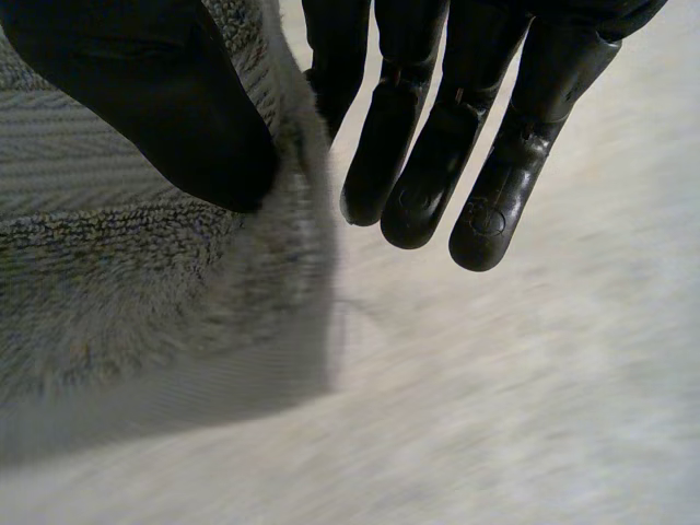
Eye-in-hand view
- measured depth of the surface at [70, 444] (centimeters): 44.1
- measured depth of the surface at [194, 493] (centimeters): 47.5
- measured depth of the surface at [654, 300] (centimeters): 70.9
